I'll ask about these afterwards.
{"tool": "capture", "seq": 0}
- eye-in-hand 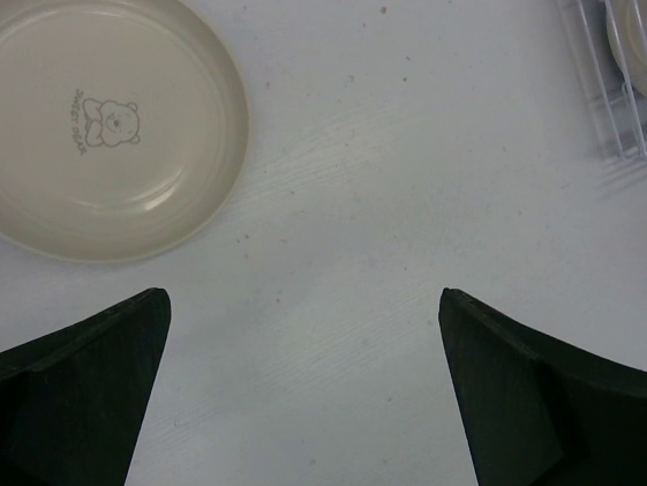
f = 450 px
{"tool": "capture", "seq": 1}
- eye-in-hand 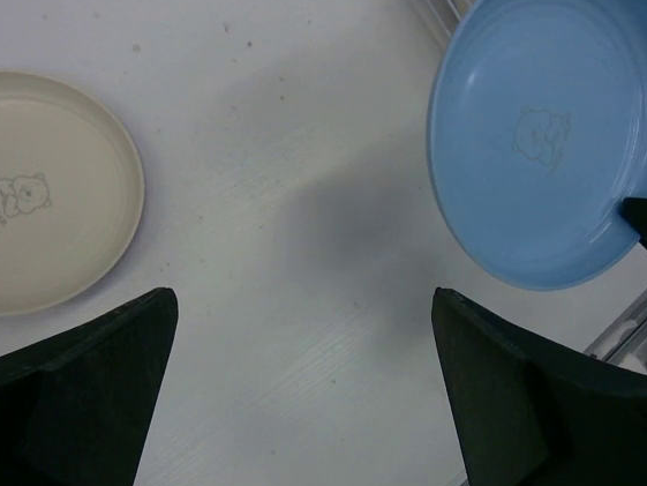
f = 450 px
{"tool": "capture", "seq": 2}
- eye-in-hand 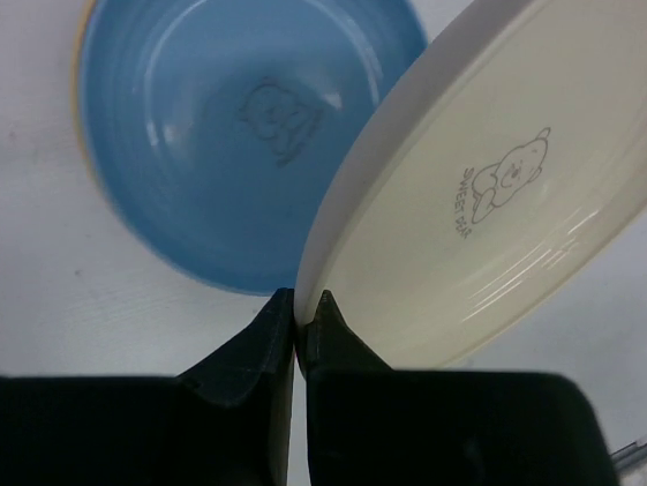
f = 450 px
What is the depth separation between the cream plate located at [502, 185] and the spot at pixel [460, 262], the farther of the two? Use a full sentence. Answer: The additional distance from the camera to the spot at pixel [460, 262], beyond the cream plate located at [502, 185], is 26 millimeters.
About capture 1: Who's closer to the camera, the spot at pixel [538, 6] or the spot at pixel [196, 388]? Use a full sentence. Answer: Out of the spot at pixel [538, 6] and the spot at pixel [196, 388], closest to the camera is the spot at pixel [538, 6].
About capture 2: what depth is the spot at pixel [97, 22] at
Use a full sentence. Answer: From the lens, the spot at pixel [97, 22] is about 205 millimeters away.
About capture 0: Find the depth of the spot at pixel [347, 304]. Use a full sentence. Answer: Along the camera's viewing axis, the spot at pixel [347, 304] is 394 millimeters out.
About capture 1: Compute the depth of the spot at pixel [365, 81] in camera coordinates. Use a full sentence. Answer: From the lens, the spot at pixel [365, 81] is about 490 millimeters away.
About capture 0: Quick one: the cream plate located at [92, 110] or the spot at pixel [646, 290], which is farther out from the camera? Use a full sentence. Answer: When the spot at pixel [646, 290] and the cream plate located at [92, 110] are compared by camera distance, the farther is the spot at pixel [646, 290].
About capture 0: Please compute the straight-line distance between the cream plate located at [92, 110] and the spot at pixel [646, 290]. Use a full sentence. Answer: The estimated distance from the spot at pixel [646, 290] to the cream plate located at [92, 110] is 577 millimeters.
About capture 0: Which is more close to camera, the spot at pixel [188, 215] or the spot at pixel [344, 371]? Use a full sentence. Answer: Of the spot at pixel [344, 371] and the spot at pixel [188, 215], the one nearer the lens is the spot at pixel [188, 215].
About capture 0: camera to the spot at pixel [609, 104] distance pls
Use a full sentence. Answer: The z-distance from the camera to the spot at pixel [609, 104] is 474 millimeters.
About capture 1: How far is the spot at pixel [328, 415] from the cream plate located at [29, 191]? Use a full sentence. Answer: From the spot at pixel [328, 415] to the cream plate located at [29, 191] it is 340 millimeters.
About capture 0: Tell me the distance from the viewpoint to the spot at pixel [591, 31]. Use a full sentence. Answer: The distance between the lens and the spot at pixel [591, 31] is 470 millimeters.
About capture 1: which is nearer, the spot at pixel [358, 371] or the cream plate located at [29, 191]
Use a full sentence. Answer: For the spot at pixel [358, 371] versus the cream plate located at [29, 191], closer to the camera is the cream plate located at [29, 191].
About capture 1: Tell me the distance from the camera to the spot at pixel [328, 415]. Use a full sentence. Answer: The camera's distance to the spot at pixel [328, 415] comes out to 438 millimeters.
